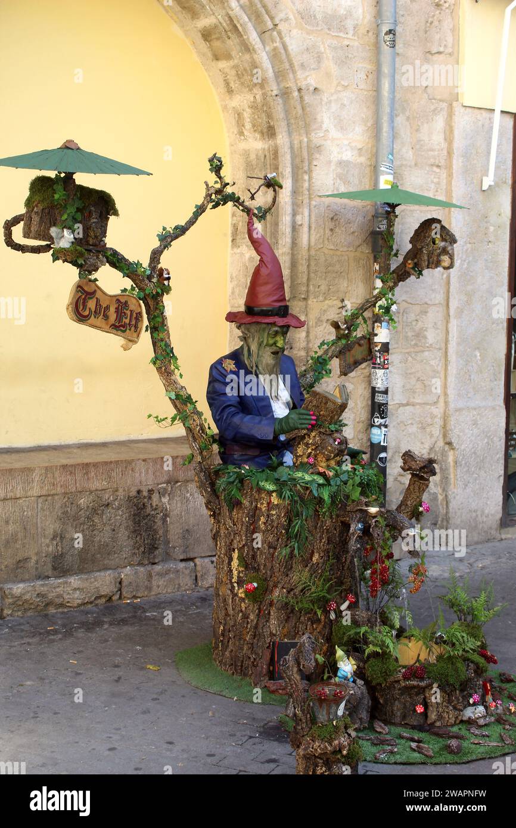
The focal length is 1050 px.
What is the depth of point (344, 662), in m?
4.379
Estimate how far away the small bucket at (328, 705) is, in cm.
371.9
